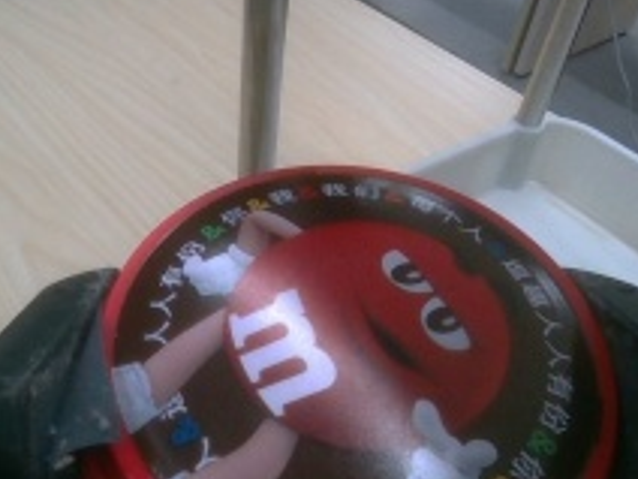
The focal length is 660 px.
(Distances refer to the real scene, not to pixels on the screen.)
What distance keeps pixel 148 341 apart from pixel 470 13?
2.220 metres

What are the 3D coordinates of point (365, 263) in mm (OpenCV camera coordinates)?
(6, 3, 89)

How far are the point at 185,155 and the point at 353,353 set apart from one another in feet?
1.079

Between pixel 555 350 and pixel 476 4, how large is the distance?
89.39 inches

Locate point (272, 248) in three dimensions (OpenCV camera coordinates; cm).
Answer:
(-0.6, 0.1, 8.9)

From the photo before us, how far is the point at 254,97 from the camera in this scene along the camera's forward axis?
193 millimetres

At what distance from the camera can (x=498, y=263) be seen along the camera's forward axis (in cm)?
9.3

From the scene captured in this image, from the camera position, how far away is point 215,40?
492 millimetres

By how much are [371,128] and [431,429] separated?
0.370m

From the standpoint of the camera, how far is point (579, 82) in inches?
76.98

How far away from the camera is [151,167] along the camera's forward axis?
0.381 metres

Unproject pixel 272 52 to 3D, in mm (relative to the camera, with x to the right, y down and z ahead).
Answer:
(-13, -52, 184)

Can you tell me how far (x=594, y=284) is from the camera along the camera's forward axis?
9.4cm

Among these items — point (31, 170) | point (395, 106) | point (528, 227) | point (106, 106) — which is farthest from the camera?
point (395, 106)

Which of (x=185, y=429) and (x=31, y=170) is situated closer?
(x=185, y=429)

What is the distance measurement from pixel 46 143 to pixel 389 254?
1.148 feet

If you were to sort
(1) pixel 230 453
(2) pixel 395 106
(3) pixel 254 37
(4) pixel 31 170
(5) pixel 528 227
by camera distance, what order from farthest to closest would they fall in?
(2) pixel 395 106
(4) pixel 31 170
(5) pixel 528 227
(3) pixel 254 37
(1) pixel 230 453

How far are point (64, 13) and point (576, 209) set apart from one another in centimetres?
39.7

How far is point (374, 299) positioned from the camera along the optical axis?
0.282 feet

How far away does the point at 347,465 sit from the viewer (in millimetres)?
72

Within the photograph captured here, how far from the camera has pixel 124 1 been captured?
0.525 m

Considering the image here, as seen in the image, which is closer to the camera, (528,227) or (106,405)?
(106,405)

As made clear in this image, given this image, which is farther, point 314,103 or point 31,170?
point 314,103
